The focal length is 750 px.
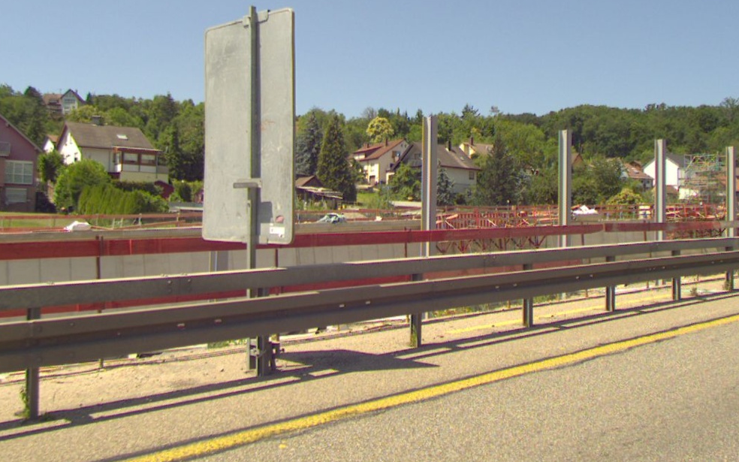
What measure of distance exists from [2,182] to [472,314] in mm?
72436

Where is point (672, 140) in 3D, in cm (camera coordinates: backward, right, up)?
(-2233, 881, 256)

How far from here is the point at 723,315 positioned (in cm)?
1007

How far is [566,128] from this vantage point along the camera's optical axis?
18.8 metres

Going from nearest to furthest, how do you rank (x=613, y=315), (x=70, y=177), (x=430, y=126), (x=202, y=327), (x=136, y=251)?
(x=136, y=251), (x=613, y=315), (x=430, y=126), (x=202, y=327), (x=70, y=177)

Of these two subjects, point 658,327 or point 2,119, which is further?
point 2,119

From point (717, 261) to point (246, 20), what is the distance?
8.94 m

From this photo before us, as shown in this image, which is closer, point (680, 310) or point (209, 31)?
point (209, 31)

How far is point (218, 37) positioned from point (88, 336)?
89.2 feet

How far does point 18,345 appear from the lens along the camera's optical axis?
29.4 metres

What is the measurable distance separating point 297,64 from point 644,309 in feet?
21.2

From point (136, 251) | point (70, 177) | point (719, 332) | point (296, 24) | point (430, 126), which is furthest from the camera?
point (70, 177)

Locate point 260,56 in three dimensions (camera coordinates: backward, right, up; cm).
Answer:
(-674, -101, 154)

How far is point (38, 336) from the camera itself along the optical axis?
98.2ft

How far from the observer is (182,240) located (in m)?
7.35

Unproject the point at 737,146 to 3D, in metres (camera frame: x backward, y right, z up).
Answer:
(-25.58, 12.19, 2.74)

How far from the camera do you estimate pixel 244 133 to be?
273 inches

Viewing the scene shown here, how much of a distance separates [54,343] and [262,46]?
89.3 ft

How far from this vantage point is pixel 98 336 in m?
31.6

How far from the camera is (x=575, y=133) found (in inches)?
742

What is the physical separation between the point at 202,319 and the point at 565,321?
27.9 m

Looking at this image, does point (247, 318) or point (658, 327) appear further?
point (247, 318)

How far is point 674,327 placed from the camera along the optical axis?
8925 mm
